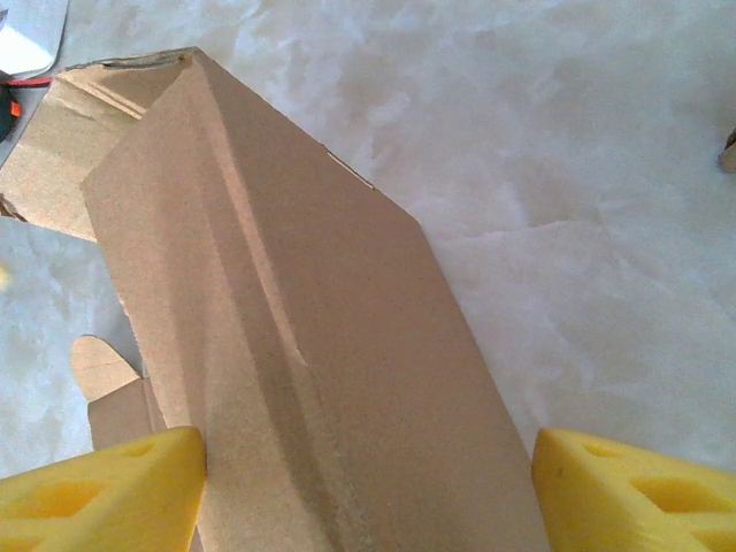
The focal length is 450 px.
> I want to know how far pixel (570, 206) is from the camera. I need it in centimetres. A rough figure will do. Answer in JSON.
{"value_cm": 21}
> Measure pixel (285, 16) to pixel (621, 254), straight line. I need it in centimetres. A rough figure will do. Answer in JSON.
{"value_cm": 26}
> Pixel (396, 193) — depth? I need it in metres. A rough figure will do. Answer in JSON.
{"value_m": 0.25}
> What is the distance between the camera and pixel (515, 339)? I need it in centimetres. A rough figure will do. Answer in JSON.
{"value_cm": 21}
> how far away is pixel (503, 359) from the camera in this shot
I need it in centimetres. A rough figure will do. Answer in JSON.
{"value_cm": 21}
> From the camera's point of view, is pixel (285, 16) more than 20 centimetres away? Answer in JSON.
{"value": true}
